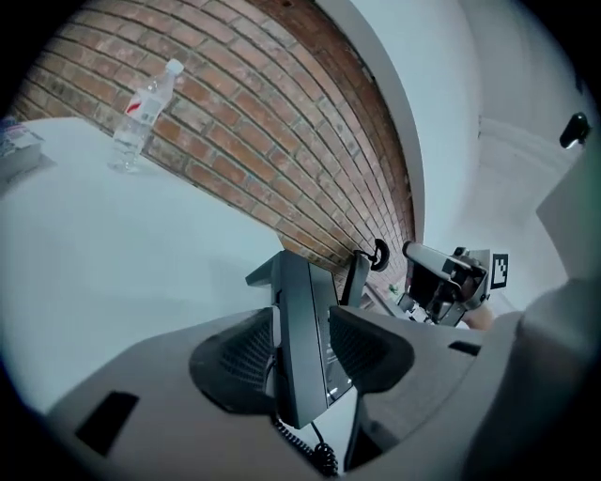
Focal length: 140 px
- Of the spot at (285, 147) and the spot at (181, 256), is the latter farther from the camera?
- no
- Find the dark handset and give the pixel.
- (303, 290)
